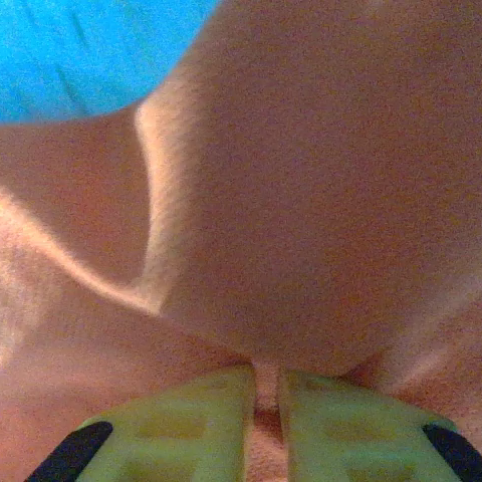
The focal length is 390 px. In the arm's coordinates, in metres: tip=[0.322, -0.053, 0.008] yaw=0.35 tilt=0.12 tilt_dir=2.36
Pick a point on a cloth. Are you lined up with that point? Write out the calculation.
Cloth: pixel (341, 195)
Going straight down, the gripper lands at: (265, 384)
Error right in the image ≈ 0.015 m
Error up in the image ≈ 0.046 m
Image right, in the arm's axes = (cos(yaw), sin(yaw)) = (cos(0.35), sin(0.35)) = (0.939, 0.343)
Image up, in the arm's axes = (-sin(yaw), cos(yaw)) = (-0.343, 0.939)
Move = error right × image right + error up × image up = 0.015 × (0.939, 0.343) + 0.046 × (-0.343, 0.939) = (-0.002, 0.048) m
Target = tip + move = (0.322, -0.053) + (-0.002, 0.048) = (0.320, -0.005) m
Distance to move = √((-0.002)² + 0.048²) = 0.048 m
Lined up (within 0.02 m)? 0.048 ≥ 0.02, so no
